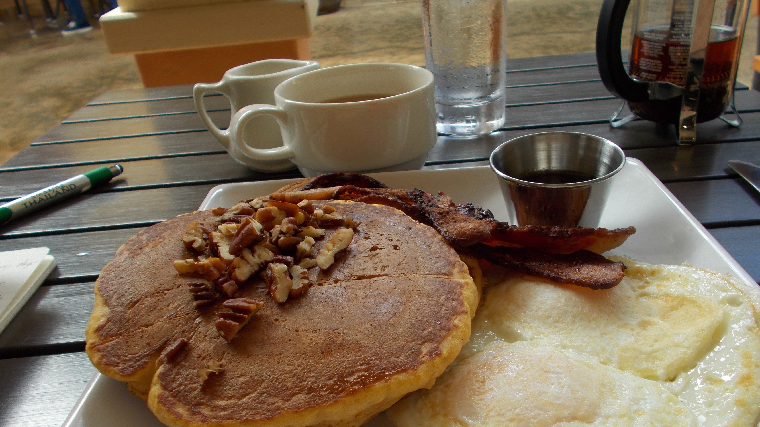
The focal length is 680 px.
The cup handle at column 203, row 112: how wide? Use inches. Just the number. 0.9
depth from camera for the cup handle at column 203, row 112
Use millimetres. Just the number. 447
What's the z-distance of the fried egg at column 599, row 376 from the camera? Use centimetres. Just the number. 25.4
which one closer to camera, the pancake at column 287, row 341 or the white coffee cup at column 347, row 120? pancake
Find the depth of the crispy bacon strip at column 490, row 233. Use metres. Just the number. 0.301
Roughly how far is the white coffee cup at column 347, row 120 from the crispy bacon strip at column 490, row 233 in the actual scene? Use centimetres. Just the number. 11.9
